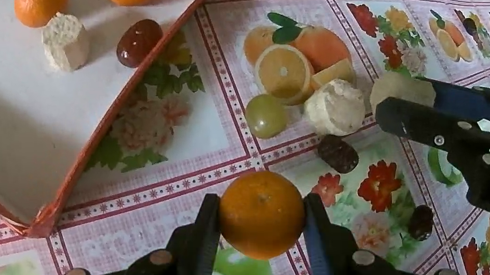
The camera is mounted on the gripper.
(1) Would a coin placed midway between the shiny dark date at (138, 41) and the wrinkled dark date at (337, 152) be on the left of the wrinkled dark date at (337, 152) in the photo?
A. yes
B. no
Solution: A.
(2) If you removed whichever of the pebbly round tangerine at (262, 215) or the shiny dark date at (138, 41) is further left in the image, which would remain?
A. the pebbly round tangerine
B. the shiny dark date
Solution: A.
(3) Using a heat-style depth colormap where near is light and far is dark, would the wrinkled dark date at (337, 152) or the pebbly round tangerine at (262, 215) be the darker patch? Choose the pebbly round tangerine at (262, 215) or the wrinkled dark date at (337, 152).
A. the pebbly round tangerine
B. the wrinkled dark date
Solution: B.
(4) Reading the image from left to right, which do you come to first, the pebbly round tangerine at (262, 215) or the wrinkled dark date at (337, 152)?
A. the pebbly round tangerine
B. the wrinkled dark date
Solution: A.
